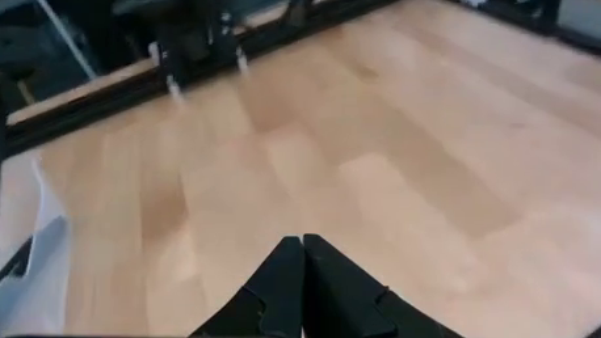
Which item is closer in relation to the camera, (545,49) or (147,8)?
(545,49)

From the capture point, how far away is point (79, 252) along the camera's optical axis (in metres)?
0.378

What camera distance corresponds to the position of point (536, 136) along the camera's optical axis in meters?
0.360

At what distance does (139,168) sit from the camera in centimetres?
46.3

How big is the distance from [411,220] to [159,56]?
480 mm

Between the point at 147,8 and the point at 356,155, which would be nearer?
the point at 356,155

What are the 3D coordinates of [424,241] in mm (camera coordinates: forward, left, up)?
(304, -85, -51)

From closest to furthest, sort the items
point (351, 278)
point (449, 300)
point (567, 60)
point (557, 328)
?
point (351, 278), point (557, 328), point (449, 300), point (567, 60)

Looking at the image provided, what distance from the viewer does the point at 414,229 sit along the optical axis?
0.314 meters

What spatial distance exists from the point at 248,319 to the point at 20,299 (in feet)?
1.209

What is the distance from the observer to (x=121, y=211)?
0.411 metres

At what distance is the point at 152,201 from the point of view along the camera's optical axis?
0.413 metres

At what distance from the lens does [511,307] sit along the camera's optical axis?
0.835 ft

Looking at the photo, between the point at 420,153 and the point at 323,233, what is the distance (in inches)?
4.55

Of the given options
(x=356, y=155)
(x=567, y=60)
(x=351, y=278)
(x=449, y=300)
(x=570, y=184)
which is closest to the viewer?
(x=351, y=278)

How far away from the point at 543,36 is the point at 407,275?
1.130ft

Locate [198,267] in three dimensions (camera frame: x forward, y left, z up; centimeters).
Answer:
(33.1, 8.2, -7.9)

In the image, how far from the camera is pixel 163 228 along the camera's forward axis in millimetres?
377

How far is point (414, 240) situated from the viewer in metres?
0.307

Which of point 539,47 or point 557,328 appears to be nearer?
point 557,328

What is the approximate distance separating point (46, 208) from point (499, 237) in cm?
37.2

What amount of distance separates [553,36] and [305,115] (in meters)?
0.273

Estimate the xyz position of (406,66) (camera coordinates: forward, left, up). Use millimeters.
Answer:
(497, -118, 116)
